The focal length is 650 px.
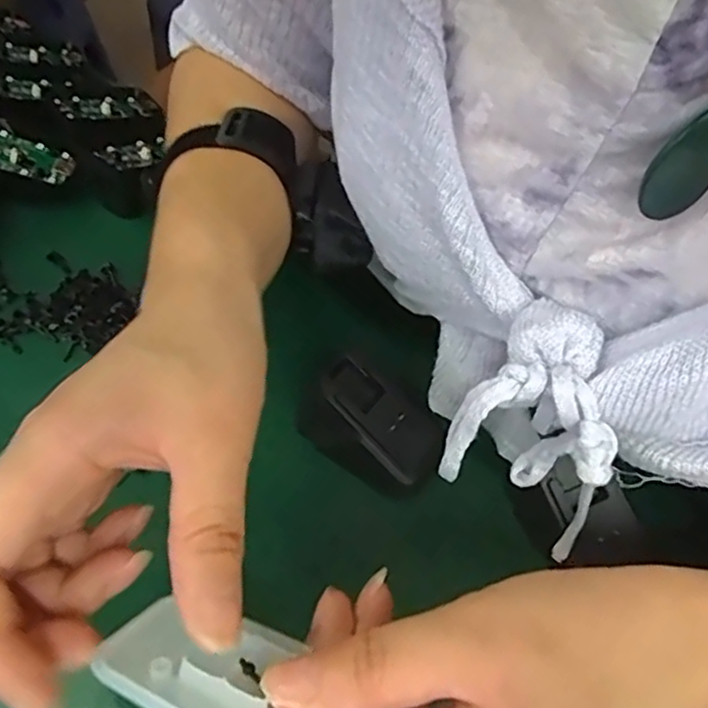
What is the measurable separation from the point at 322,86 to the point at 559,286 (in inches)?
7.29

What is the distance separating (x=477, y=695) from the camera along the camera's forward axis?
0.151 metres

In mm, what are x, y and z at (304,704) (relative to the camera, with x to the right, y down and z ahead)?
(-12, 87, 160)

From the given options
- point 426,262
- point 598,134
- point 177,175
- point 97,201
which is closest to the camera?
point 598,134

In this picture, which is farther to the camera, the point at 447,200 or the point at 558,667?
the point at 447,200

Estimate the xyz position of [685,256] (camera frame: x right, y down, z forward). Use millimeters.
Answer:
(85, -25, 166)

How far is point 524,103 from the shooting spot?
18.0 centimetres

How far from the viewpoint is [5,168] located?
38.9 centimetres

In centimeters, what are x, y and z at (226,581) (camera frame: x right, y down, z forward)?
(-3.4, 6.0, 17.2)

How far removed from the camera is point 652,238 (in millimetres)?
170

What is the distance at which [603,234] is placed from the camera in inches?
7.26

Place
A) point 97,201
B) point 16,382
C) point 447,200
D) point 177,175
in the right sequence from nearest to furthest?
1. point 447,200
2. point 177,175
3. point 16,382
4. point 97,201

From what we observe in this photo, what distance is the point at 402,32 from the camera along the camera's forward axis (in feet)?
0.618

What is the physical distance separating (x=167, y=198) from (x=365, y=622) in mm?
185

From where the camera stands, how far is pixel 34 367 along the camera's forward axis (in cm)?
33.7

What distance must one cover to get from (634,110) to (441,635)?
14.2cm

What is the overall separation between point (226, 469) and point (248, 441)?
12 mm

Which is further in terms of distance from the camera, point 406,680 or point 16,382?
point 16,382

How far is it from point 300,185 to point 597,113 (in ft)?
0.508

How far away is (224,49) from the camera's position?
1.001 feet

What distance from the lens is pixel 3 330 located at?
13.55 inches

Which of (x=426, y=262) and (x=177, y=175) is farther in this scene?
(x=177, y=175)

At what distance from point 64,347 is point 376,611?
232 mm
